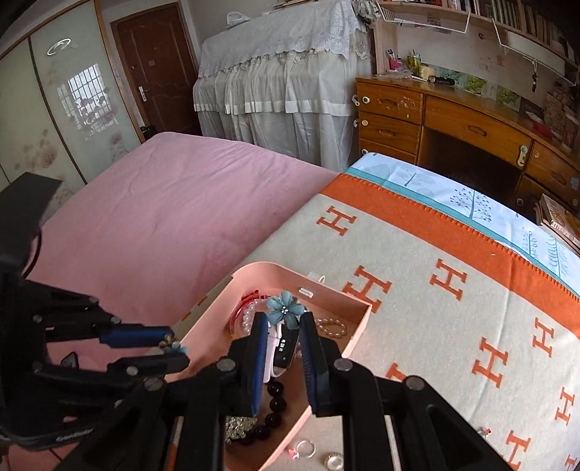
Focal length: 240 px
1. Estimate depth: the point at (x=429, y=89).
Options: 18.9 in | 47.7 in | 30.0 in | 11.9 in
30.0 in
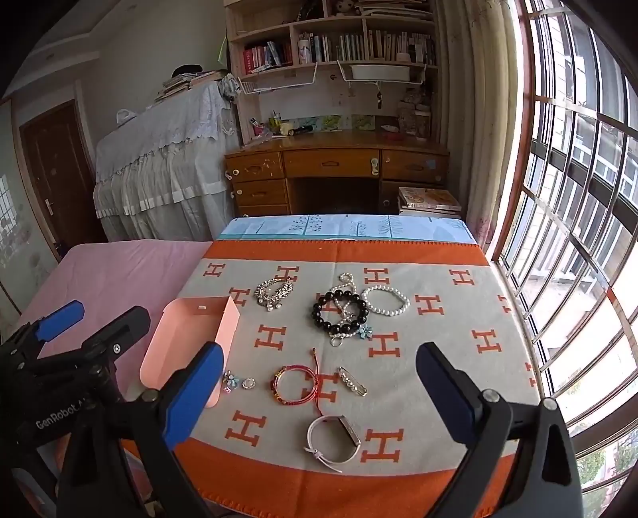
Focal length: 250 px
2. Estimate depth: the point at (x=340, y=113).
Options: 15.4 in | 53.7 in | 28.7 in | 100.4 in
53.7 in
